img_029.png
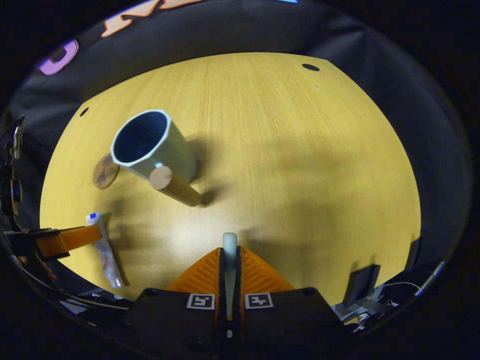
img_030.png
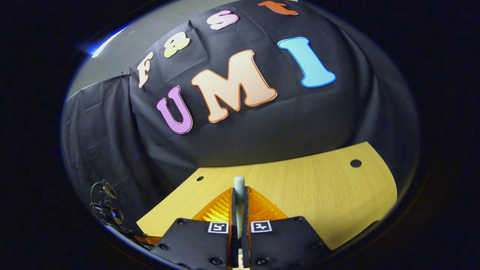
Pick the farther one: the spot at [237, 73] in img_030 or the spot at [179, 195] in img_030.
Between the spot at [237, 73] in img_030 and the spot at [179, 195] in img_030, the more distant from the lens is the spot at [179, 195] in img_030.
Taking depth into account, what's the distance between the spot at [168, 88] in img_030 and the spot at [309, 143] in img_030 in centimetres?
Between the spot at [168, 88] in img_030 and the spot at [309, 143] in img_030, the distance is 91.2 cm.
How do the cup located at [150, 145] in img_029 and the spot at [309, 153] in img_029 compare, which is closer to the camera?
The nearer to the camera, of the cup located at [150, 145] in img_029 and the spot at [309, 153] in img_029, is the cup located at [150, 145] in img_029.
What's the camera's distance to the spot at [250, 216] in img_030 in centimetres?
The spot at [250, 216] in img_030 lies at roughly 7.5 cm from the camera.
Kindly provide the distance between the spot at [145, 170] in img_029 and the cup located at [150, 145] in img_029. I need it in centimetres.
The 3D distance between the spot at [145, 170] in img_029 and the cup located at [150, 145] in img_029 comes to 7.6 cm.
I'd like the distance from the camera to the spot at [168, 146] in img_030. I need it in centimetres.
The image puts the spot at [168, 146] in img_030 at a depth of 80.3 cm.
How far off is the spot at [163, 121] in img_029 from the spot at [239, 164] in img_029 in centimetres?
The direct distance between the spot at [239, 164] in img_029 and the spot at [163, 121] in img_029 works out to 12.3 cm.
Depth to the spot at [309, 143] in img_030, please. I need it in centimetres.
Measured from the camera, the spot at [309, 143] in img_030 is 51.3 cm away.
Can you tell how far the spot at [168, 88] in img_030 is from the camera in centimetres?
By my estimate, the spot at [168, 88] in img_030 is 62.9 cm from the camera.
